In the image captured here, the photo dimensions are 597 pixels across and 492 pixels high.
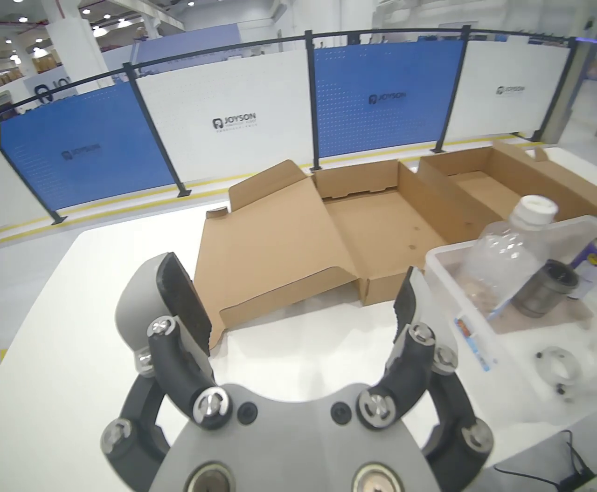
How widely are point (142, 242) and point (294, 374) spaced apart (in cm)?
45.3

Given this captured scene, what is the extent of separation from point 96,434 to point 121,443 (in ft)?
1.038

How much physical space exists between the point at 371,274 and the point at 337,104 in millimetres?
2283

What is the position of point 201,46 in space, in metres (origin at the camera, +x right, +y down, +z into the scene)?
(-0.875, -2.009, 2.023)

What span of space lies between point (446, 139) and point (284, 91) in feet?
6.157

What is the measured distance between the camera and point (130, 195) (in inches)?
96.92

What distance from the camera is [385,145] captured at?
7.960 ft

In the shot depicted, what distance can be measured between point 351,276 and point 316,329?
9.4 centimetres

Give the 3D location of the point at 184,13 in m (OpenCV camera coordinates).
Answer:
(-1.079, -2.422, 2.033)

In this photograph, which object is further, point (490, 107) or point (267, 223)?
point (490, 107)

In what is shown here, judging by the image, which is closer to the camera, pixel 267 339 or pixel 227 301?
pixel 267 339

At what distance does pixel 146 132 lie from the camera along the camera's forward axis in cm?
200.0

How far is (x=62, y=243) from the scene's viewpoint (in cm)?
202.8

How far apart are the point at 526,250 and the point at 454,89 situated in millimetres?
2836

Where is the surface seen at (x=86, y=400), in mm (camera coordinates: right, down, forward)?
(-281, 198, 279)

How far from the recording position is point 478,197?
1.640ft

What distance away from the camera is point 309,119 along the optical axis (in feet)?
7.060

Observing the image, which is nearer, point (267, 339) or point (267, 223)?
point (267, 339)

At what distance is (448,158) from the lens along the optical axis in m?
0.543

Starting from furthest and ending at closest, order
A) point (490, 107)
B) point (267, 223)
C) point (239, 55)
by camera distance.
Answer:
1. point (490, 107)
2. point (239, 55)
3. point (267, 223)

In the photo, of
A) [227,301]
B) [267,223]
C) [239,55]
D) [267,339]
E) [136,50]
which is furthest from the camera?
[136,50]

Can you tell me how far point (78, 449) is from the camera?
23.7 cm

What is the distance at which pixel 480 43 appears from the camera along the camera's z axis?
5.906 ft
